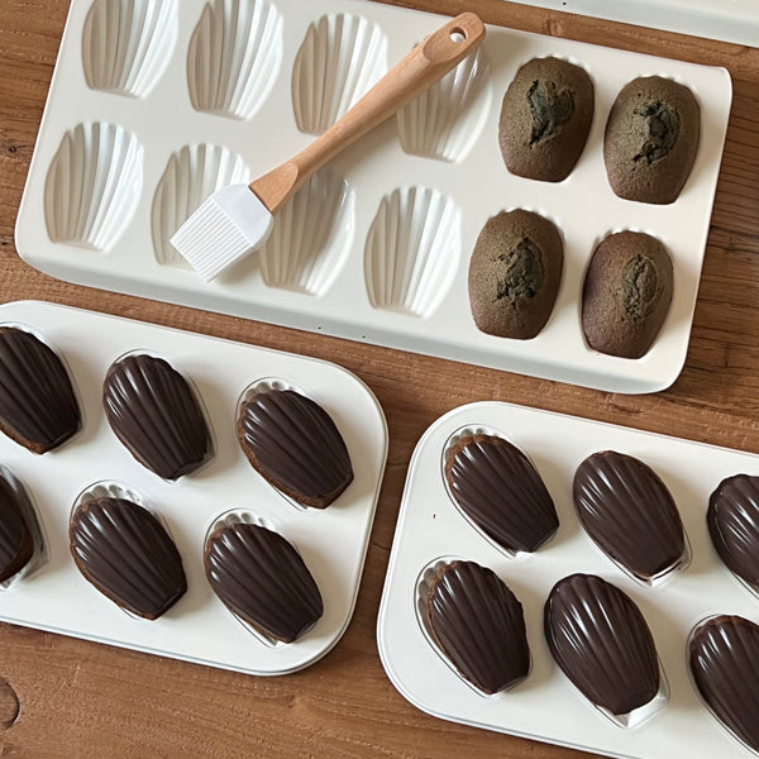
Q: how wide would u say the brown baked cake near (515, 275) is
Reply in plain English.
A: 4.7 centimetres or so.
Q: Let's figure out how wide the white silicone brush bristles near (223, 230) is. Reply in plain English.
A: About 3.4 centimetres across.
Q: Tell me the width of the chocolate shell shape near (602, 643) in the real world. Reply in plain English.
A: Close to 4.8 centimetres.
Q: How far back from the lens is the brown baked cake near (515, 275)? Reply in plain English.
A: Roughly 69.8 centimetres from the viewpoint.
